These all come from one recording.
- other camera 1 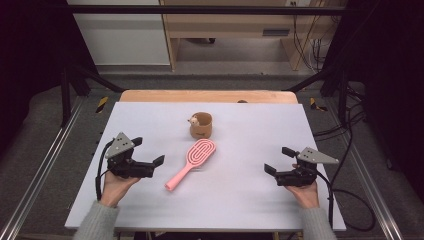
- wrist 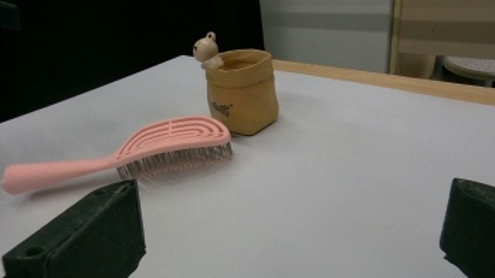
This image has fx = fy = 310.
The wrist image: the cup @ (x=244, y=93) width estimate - 7.7 cm
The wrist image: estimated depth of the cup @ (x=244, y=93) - 32.1 cm
